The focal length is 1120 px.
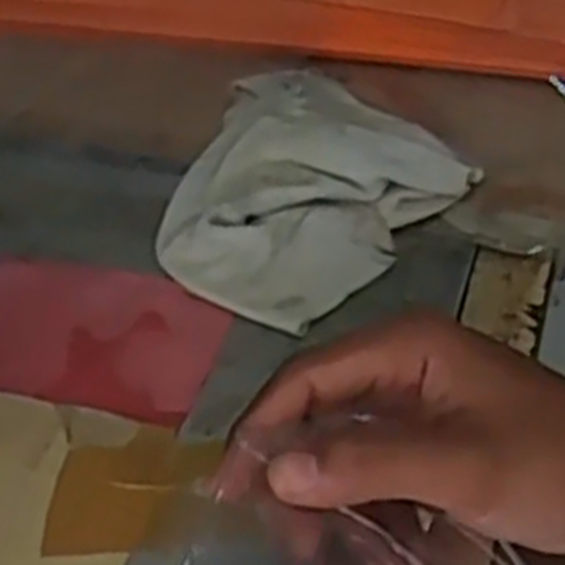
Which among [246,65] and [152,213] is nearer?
[152,213]

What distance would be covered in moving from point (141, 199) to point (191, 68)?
0.123 m

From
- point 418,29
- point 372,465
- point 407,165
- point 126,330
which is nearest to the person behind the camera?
point 372,465

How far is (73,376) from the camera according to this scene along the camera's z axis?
1.559 ft

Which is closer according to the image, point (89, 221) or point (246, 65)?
point (89, 221)

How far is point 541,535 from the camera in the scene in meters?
0.370

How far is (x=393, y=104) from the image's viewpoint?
24.37 inches

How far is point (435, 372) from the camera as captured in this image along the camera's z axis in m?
0.371

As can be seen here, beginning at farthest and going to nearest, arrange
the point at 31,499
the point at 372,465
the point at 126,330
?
1. the point at 126,330
2. the point at 31,499
3. the point at 372,465

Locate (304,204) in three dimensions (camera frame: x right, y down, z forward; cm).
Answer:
(1.0, -3.7, 52.5)

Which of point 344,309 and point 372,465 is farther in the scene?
point 344,309

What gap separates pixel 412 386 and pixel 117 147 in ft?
0.881

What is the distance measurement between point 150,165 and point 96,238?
0.061 m

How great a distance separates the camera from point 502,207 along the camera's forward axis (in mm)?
543

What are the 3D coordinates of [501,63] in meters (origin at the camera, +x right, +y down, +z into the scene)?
(0.123, -0.123, 0.625)

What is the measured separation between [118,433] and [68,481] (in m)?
0.028

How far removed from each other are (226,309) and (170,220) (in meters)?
0.062

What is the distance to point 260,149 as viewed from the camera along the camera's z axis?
543 millimetres

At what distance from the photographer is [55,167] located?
58.6 centimetres

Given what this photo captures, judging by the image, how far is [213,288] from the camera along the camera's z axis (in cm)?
50.1

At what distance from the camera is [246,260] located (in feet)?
1.664

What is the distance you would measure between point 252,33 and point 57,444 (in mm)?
307

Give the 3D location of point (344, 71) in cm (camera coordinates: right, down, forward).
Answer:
(3.6, -12.3, 64.7)
